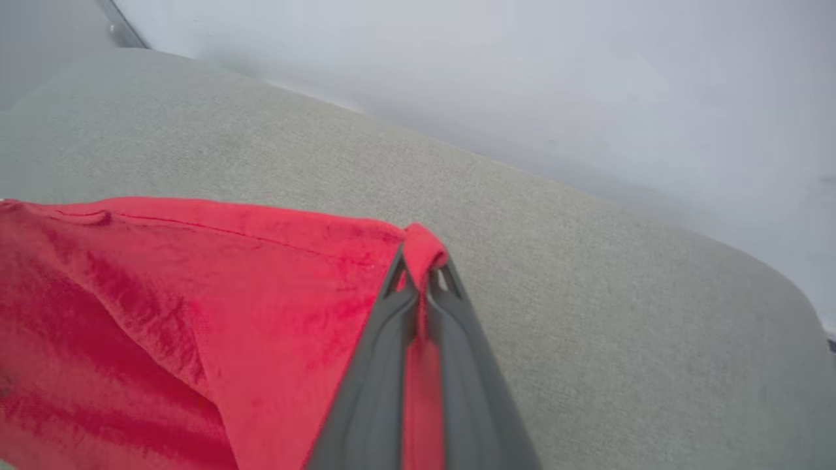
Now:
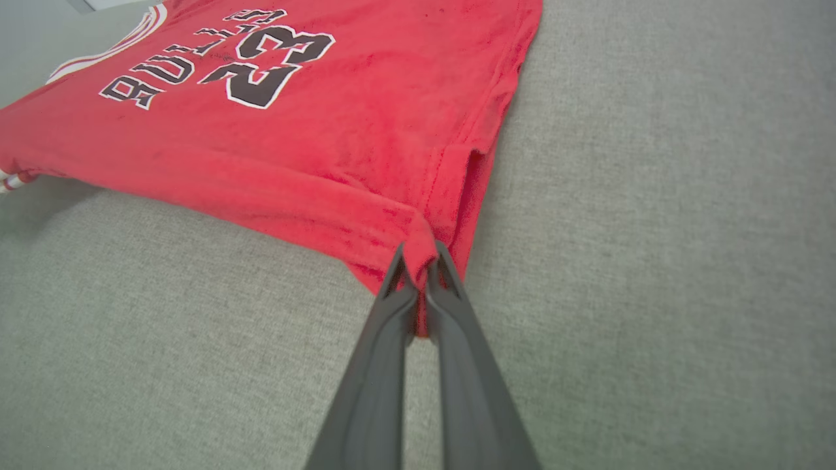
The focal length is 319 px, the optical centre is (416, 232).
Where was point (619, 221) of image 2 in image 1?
[542, 450]
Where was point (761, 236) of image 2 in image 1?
out of view
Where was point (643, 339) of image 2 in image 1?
out of view
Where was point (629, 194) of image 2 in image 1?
[552, 431]
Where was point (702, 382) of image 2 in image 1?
out of view
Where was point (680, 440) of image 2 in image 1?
out of view
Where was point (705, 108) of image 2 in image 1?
[612, 372]
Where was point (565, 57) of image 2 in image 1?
[537, 302]
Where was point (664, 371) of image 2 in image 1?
out of view
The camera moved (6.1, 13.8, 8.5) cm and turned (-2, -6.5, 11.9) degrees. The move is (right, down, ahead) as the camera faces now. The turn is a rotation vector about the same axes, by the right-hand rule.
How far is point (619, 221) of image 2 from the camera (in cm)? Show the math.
In image 1: (542, 450)
Lens distortion: small
Corrected for the turn = (542, 450) rotated by (2, 6.5, -11.9) degrees = (626, 411)
Disparity in y = 411 − 221 = 190 px
Pixels from centre = 411 − 232 = 179 px
Depth = (focal length × move down − pixels from centre × move ahead) / disparity = (319 × 13.8 − 179 × 8.5) / 190 = (4402.2 − 1521.5) / 190 = 2880.7 / 190 = 15.2 cm
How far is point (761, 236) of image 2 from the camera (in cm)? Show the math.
In image 1: out of view, so can't triangulate
Estimated depth ≈ 13.2 cm
